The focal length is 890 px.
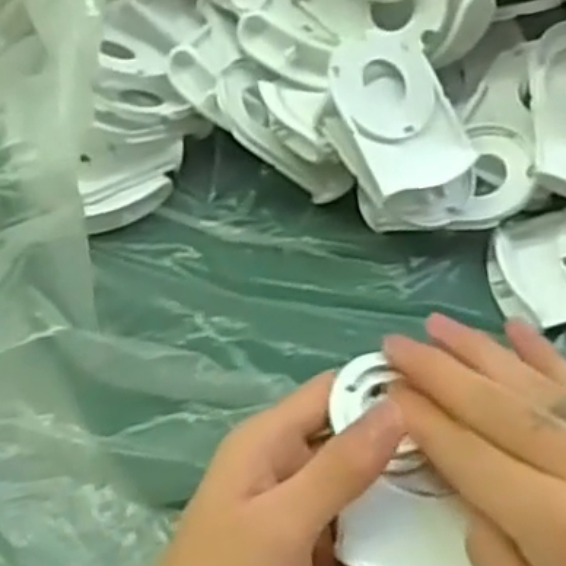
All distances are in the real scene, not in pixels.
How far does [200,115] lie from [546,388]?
225 mm

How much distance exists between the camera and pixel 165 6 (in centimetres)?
47.8

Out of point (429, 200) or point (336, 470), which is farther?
point (429, 200)

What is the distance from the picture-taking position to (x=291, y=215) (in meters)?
0.453

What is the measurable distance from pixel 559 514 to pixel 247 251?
0.218m

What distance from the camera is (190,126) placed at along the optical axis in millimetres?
457

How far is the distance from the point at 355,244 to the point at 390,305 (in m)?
0.040

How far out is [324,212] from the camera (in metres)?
0.453

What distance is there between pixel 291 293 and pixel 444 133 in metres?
0.105

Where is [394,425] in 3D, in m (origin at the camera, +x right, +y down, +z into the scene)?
(0.037, 0.047, 0.301)

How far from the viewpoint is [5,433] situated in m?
0.364

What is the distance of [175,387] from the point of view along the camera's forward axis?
0.387 m

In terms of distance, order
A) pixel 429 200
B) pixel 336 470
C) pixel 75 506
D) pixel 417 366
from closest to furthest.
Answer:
pixel 336 470
pixel 417 366
pixel 75 506
pixel 429 200

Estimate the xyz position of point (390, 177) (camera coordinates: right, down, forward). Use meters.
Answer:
(0.048, -0.047, 0.396)

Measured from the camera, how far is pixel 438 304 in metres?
0.426

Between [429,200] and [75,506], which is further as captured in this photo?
[429,200]

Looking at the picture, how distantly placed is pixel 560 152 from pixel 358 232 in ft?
0.341

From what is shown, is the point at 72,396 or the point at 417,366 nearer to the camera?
the point at 417,366

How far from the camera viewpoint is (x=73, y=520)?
0.361 m

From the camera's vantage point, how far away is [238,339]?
0.403m

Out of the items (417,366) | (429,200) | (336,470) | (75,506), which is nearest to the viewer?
(336,470)

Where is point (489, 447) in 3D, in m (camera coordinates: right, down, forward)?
(0.067, 0.053, 0.296)

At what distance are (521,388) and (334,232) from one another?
161 mm
